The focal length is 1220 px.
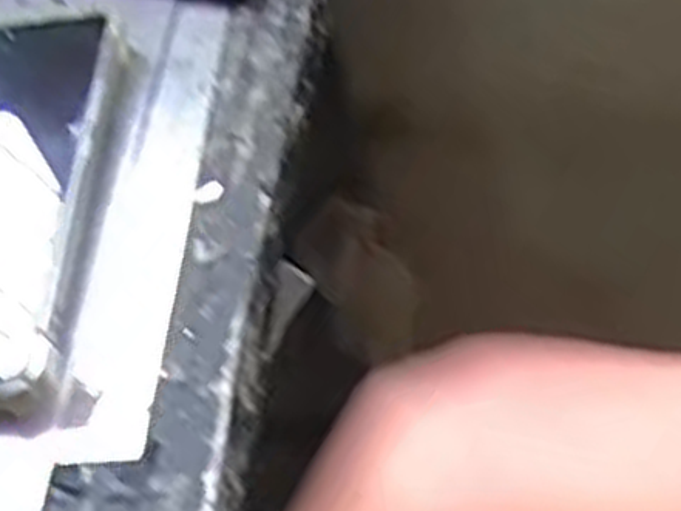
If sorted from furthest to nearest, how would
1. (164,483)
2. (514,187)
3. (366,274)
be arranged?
(514,187) > (366,274) > (164,483)

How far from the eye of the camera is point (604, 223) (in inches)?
39.40

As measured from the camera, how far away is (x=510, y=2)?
87.4 cm

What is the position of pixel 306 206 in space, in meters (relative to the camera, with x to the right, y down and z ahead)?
(-0.024, -0.036, 0.882)

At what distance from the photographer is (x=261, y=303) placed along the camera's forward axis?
0.360 meters

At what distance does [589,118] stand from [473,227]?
0.140 metres

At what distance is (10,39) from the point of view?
1.440 feet

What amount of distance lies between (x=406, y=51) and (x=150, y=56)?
0.478 metres

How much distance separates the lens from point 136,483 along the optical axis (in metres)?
0.314

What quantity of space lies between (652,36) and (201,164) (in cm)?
58.1

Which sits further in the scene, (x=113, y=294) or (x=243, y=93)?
(x=243, y=93)

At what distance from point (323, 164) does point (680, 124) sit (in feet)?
0.955

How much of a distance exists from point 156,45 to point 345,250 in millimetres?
446

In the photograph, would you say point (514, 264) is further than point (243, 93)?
Yes

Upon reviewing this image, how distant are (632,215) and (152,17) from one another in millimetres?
631

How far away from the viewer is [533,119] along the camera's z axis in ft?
3.072

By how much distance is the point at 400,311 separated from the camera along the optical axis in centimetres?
90.5

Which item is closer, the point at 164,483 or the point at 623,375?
the point at 623,375

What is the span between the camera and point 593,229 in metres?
1.005

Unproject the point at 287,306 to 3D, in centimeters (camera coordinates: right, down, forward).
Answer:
(-1.6, 1.5, 37.2)

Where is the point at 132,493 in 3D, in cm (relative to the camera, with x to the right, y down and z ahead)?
(-5.2, 6.0, 31.2)

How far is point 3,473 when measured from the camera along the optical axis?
320mm

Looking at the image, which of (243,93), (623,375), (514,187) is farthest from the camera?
(514,187)
